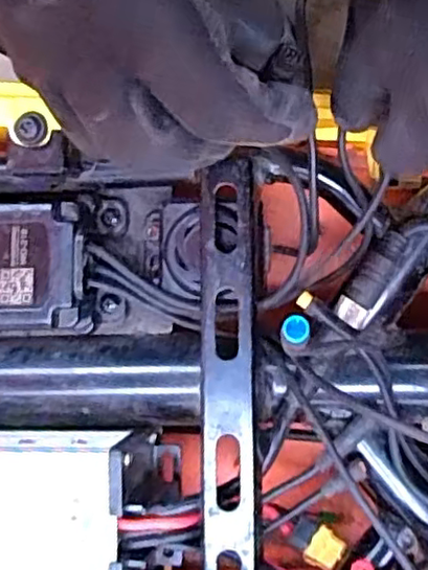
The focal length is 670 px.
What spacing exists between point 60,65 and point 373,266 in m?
0.166

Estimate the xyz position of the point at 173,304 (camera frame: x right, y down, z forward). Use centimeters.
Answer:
(-1.7, 0.7, 32.1)

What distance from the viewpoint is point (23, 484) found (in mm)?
354

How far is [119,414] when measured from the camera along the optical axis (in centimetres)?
33.3

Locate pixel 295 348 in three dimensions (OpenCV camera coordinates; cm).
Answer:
(3.7, 2.6, 30.1)

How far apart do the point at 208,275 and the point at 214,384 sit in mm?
45

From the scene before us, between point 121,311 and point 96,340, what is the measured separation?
0.017 m

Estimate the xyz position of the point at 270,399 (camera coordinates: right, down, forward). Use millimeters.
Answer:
(27, 49, 318)

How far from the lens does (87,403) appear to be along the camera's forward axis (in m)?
0.333

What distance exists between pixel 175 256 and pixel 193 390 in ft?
0.202

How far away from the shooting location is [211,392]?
29.9 cm

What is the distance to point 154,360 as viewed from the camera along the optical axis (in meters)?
0.329

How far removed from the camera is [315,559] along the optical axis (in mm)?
330

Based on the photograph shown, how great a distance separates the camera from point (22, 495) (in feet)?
1.168

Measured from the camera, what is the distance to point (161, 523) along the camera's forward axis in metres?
0.312

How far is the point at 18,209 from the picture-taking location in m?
0.315

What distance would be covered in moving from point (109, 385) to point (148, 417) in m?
0.023

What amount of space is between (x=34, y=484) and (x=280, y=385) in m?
0.129
